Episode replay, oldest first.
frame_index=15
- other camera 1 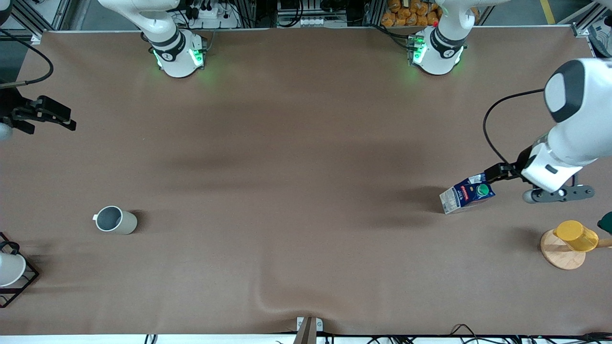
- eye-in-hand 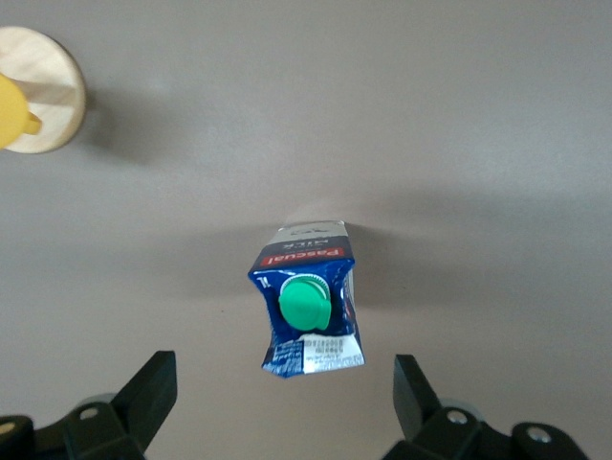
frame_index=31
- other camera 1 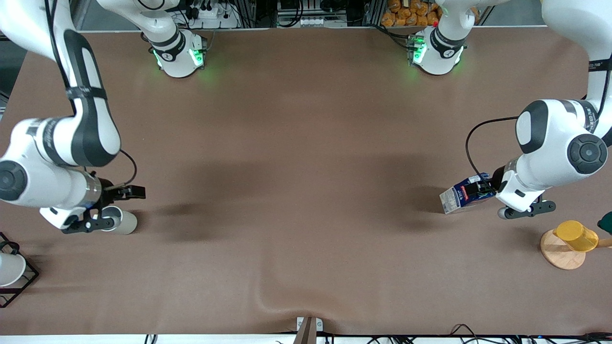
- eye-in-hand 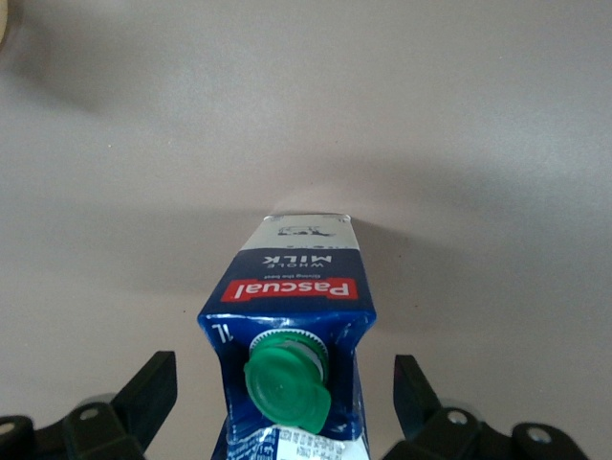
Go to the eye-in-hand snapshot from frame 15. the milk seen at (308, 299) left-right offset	Right 10 mm
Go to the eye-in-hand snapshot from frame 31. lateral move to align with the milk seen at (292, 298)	Right 3 mm
